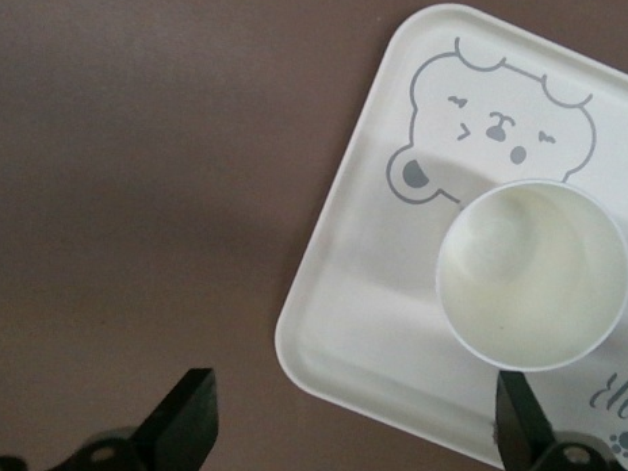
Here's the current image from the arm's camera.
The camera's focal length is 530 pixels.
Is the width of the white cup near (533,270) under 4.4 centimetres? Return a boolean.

False

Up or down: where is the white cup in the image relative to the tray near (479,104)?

Down

